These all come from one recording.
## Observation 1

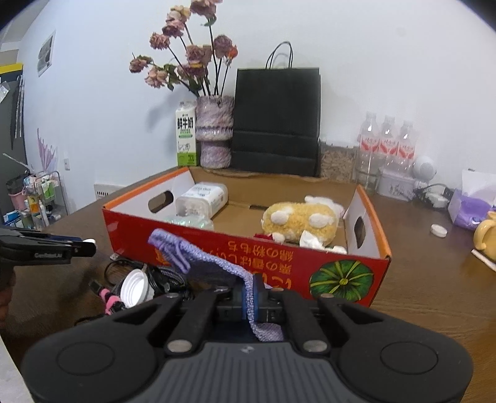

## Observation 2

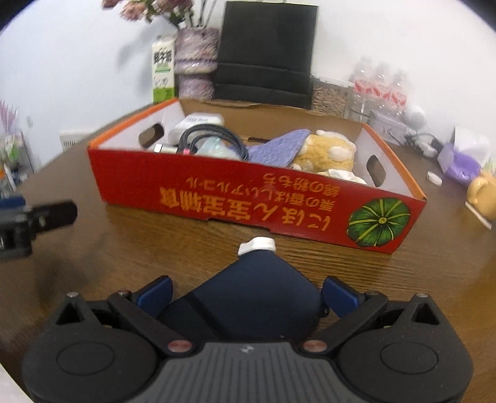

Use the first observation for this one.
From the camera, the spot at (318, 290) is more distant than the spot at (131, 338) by 148 mm.
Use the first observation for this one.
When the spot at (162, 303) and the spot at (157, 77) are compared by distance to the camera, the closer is the spot at (162, 303).
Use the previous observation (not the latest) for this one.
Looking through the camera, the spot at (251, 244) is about 200 mm away.
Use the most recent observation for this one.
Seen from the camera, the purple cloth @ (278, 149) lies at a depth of 254 mm.
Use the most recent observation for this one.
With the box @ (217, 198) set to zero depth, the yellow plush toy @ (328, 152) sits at 63 mm.
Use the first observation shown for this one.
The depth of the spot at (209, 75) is 631 mm.
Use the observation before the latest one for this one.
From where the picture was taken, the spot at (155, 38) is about 494 mm away.
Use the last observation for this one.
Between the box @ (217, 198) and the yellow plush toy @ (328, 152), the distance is 152 mm.
